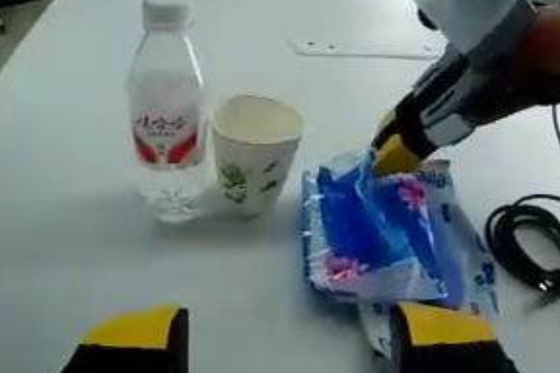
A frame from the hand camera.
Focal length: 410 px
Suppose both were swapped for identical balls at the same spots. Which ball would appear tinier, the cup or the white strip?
The white strip
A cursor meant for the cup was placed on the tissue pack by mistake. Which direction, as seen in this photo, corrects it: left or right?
Left
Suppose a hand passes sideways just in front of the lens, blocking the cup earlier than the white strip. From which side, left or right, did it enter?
Left
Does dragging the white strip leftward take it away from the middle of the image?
No
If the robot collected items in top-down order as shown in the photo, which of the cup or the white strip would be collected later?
The cup
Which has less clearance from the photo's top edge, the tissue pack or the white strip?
The white strip
